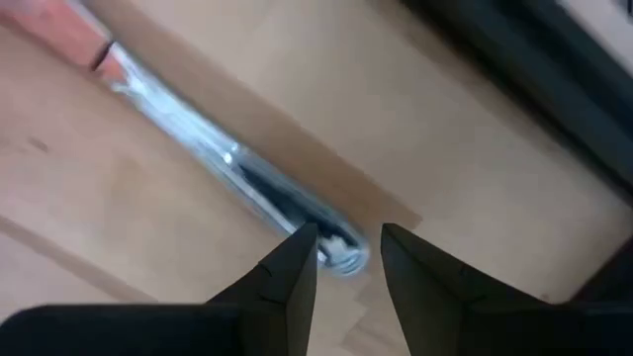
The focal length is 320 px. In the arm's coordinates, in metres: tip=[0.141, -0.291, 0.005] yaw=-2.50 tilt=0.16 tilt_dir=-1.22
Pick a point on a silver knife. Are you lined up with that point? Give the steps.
Silver knife: at (227, 162)
Spot straight below the gripper: (344, 223)
Gap right in the image ≈ -0.043 m
Gap up in the image ≈ 0.025 m
Image right, in the arm's axes = (cos(yaw), sin(yaw)) = (cos(-2.50), sin(-2.50)) = (-0.801, -0.598)
Image up, in the arm's axes = (-sin(yaw), cos(yaw)) = (0.598, -0.801)
Move = gap right × image right + gap up × image up = -0.043 × (-0.801, -0.598) + 0.025 × (0.598, -0.801) = (0.049, 0.006) m
New position = tip + move = (0.141, -0.291) + (0.049, 0.006) = (0.190, -0.285) m
Distance to move = √(0.049² + 0.006²) = 0.049 m
Lined up (within 0.02 m)? 0.049 ≥ 0.02, so no
